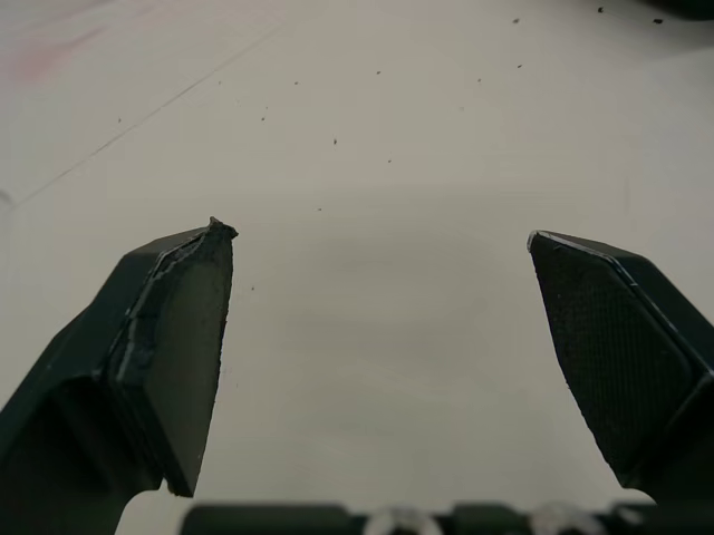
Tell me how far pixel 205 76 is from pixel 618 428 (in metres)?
0.365

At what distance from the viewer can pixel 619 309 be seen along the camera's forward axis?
70 millimetres

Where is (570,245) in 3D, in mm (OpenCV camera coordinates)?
(42, -4, 85)

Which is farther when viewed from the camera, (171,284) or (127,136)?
(127,136)

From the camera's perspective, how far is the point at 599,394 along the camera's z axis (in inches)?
2.97

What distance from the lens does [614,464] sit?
7.2cm

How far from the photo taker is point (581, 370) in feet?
0.265

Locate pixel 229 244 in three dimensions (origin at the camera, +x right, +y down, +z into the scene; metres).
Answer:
(-0.029, -0.005, 0.099)

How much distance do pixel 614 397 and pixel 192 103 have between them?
33.7cm

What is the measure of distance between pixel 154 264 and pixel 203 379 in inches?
0.90

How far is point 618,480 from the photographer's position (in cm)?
7.0

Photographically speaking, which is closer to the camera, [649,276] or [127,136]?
[649,276]

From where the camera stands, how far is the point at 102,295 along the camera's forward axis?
0.207 ft

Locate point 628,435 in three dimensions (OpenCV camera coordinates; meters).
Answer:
(0.043, 0.027, 0.068)

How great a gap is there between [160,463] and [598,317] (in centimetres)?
7.4

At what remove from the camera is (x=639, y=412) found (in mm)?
66

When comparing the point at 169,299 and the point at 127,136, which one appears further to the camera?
the point at 127,136

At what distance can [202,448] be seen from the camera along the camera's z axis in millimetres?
76

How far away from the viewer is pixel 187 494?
7.0 centimetres

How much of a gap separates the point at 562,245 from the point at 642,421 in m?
0.036
